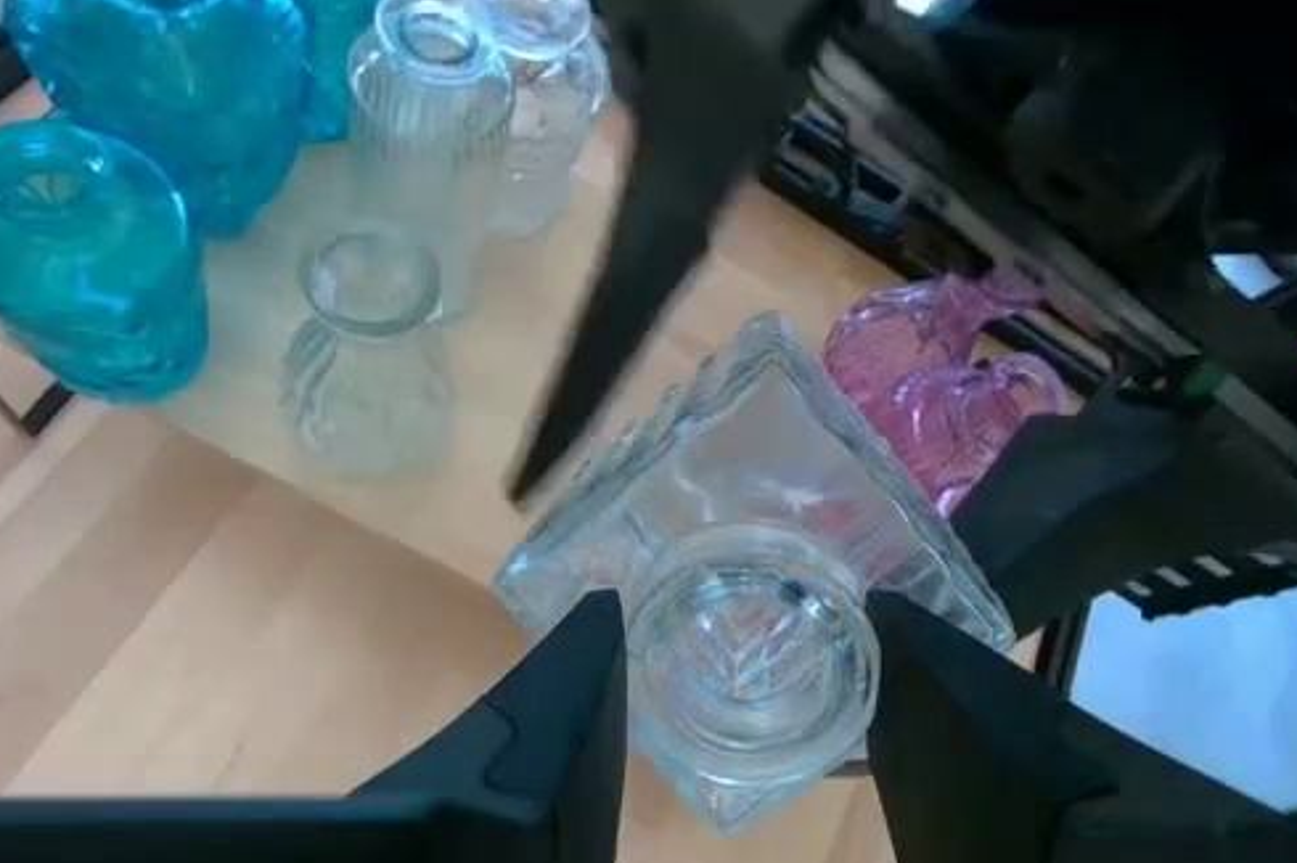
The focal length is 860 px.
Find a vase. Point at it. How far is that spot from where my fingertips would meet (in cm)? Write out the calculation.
Where the fingertips would meet: at (741, 627), depth ≈ 11.0 cm
Vase: at (56, 234), depth ≈ 24.2 cm
Forward = object depth - fingertip depth = 24.2 - 11.0 = 13.2 cm
Right of the fingertips ≈ -18.2 cm
Down from the fingertips ≈ -8.8 cm
Distance = √(forward² + right² + down²) = √(13.2² + (-18.2)² + (-8.8)²) = 24.1 cm
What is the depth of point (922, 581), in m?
0.12
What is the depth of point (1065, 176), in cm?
12.7
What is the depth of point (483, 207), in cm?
29.8
